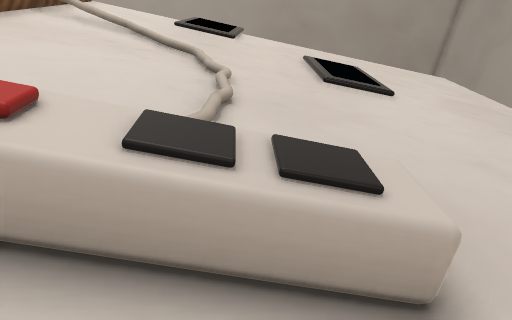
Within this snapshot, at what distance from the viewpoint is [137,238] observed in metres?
0.179

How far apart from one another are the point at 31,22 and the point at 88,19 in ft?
0.555

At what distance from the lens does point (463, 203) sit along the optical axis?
34.4cm

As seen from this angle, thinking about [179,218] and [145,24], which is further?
[145,24]

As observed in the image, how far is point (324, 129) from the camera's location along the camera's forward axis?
0.459 metres

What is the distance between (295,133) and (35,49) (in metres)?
0.329

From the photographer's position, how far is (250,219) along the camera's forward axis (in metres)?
0.178

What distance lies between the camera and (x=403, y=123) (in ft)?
1.877

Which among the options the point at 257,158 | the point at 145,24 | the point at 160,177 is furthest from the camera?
the point at 145,24

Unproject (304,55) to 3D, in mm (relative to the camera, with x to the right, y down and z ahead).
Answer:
(117, -252, 1042)

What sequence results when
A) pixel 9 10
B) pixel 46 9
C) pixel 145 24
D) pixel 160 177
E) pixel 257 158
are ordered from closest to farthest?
pixel 160 177 → pixel 257 158 → pixel 9 10 → pixel 46 9 → pixel 145 24

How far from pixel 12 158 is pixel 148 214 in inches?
2.18

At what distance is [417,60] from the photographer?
2.761m

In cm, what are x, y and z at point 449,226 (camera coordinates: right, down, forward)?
(8.4, 2.9, 18.8)

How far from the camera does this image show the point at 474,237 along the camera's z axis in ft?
0.949

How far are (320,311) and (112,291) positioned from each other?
8.7 centimetres

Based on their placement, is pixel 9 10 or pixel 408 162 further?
pixel 9 10

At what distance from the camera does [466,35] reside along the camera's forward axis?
2.511m

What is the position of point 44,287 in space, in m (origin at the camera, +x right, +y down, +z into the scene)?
(-0.080, 0.048, 0.164)

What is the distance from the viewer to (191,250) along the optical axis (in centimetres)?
18.3

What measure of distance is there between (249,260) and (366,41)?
2.726 m

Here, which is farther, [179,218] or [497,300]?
[497,300]

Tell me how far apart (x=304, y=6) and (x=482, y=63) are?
104.8cm
